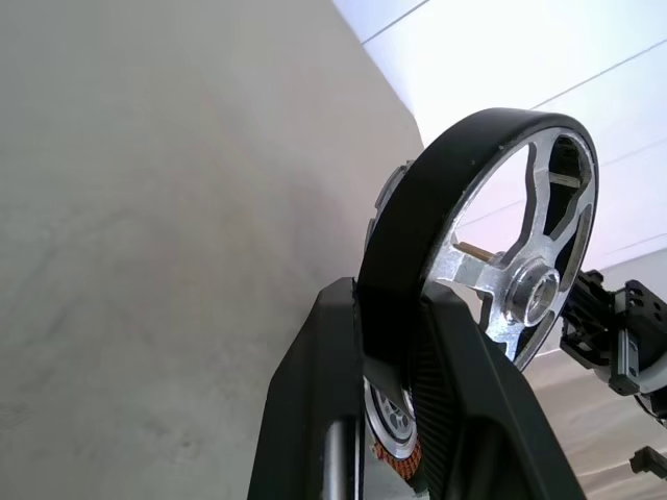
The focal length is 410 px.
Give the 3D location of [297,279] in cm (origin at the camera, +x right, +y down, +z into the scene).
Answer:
(-2.3, 1.6, 25.2)

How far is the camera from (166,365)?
0.155m

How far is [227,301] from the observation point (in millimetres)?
196

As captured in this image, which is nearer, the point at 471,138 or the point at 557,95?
the point at 471,138

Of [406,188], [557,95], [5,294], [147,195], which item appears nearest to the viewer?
[406,188]

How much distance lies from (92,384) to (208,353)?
0.052 meters

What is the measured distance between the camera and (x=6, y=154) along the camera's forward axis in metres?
0.133

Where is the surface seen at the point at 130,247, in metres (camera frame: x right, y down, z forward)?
(-0.080, -0.002, 0.160)

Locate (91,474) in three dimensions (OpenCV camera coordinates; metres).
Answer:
(-0.071, 0.064, 0.118)

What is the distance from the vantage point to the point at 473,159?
0.081m

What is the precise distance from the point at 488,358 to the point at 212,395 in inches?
5.28

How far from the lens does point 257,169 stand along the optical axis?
262 mm

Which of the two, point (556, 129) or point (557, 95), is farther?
point (557, 95)

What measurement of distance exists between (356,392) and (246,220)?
0.604 ft

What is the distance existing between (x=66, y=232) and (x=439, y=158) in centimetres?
12.6

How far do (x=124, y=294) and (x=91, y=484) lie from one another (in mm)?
62

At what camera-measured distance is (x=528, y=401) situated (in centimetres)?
6.2

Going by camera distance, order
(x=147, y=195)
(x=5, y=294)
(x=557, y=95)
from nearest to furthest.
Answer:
(x=5, y=294) < (x=147, y=195) < (x=557, y=95)

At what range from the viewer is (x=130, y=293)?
15.3 centimetres

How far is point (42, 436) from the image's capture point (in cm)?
11.1

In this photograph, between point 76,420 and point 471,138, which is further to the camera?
point 76,420

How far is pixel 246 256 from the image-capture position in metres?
0.221
